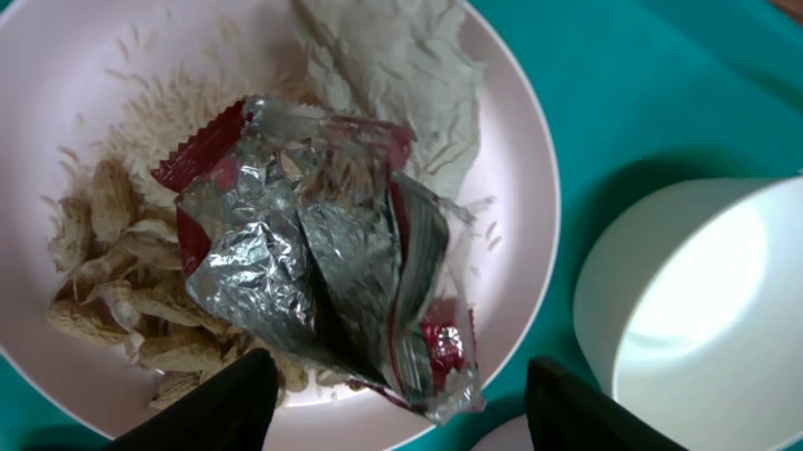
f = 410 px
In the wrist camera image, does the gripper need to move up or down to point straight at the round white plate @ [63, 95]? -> Up.
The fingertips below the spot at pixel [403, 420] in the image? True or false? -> False.
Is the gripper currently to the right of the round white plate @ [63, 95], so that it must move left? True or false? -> True.
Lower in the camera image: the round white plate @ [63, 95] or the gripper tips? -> The gripper tips.
